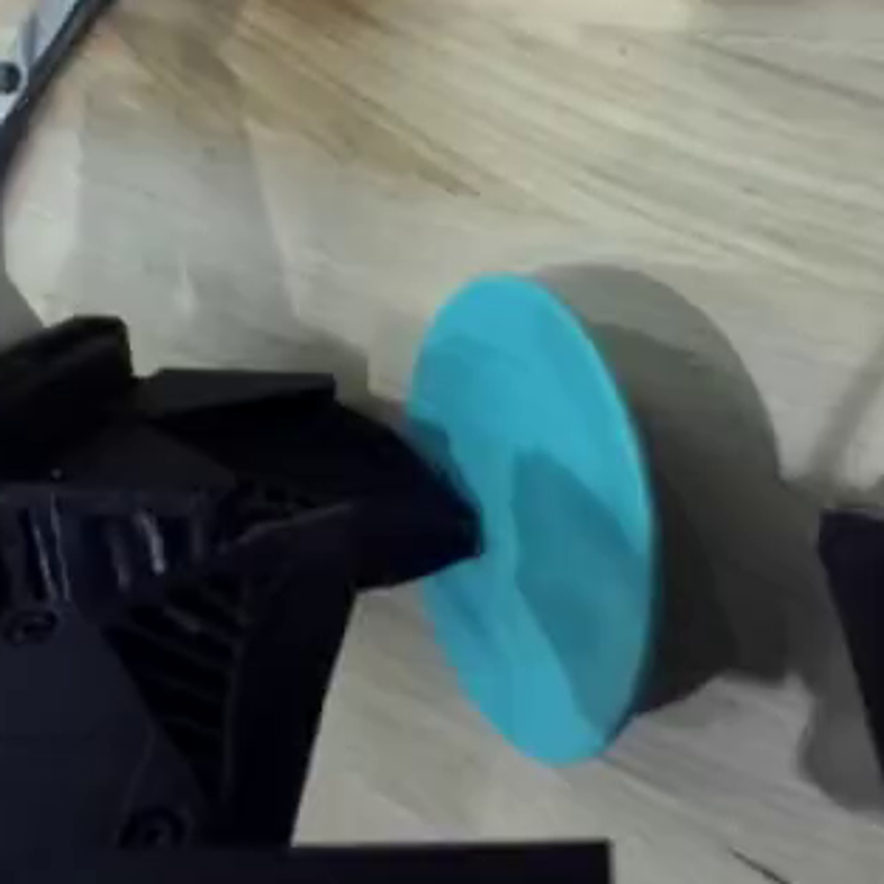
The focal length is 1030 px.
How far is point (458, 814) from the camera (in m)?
0.301
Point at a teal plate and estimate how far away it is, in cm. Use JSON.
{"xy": [523, 430], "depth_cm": 24.0}
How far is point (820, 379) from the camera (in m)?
0.226
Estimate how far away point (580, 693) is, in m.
0.233
